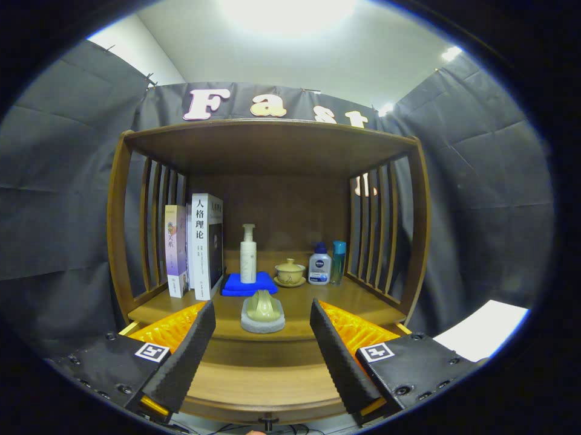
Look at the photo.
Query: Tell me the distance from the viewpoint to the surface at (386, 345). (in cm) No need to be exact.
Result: 7cm
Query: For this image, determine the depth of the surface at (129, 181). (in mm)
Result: 688mm
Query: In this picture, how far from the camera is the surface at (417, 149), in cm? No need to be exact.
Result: 30cm
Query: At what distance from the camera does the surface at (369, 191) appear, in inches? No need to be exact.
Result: 20in
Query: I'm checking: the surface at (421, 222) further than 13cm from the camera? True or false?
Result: True
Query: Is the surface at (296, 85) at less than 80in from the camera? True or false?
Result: True
